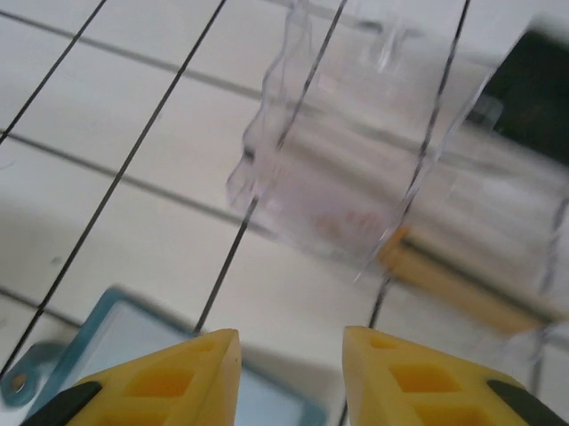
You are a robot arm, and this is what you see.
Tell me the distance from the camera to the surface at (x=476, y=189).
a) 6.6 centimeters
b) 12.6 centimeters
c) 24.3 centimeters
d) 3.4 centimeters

c

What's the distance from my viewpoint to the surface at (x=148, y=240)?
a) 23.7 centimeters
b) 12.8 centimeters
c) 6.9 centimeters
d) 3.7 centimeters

a

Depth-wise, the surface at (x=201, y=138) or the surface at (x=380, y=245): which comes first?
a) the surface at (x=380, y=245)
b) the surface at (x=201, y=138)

a

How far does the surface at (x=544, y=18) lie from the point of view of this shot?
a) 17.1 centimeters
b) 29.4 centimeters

b

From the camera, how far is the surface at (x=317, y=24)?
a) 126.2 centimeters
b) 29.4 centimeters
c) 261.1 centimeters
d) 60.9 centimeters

b

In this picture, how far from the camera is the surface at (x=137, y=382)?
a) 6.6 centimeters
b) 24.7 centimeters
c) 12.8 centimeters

a

